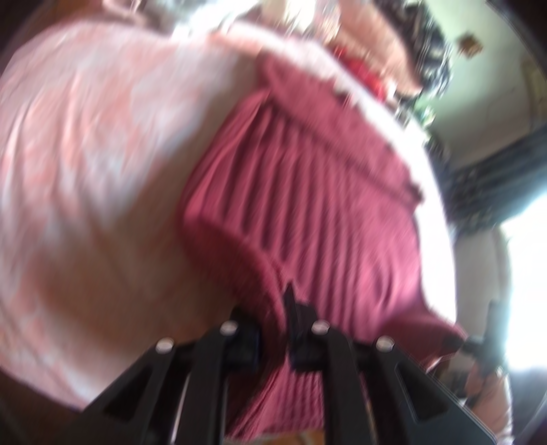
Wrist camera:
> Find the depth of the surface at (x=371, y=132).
42.7 centimeters
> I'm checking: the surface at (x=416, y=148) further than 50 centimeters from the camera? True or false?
true
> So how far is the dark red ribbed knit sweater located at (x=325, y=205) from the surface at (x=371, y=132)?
31.2 centimeters
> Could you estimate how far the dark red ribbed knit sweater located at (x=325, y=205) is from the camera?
26.3 centimeters
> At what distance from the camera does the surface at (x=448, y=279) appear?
56.2 centimeters
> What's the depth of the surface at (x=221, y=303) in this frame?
17.4 centimeters
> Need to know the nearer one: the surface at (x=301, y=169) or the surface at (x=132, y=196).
the surface at (x=132, y=196)
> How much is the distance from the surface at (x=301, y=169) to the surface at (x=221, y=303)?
18.2 centimeters
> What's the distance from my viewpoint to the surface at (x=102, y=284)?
12.5 centimeters
